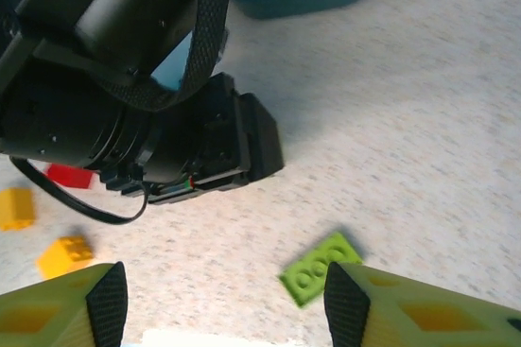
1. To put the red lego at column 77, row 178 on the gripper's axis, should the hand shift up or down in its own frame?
down
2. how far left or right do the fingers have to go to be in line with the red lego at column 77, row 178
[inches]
left by 6 inches
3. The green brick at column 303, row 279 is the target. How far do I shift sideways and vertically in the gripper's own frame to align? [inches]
right by 3 inches, down by 6 inches
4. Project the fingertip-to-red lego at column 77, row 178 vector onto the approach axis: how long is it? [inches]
about 10 inches
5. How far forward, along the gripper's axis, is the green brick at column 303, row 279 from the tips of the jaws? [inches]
about 6 inches
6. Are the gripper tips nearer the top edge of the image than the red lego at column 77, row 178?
no
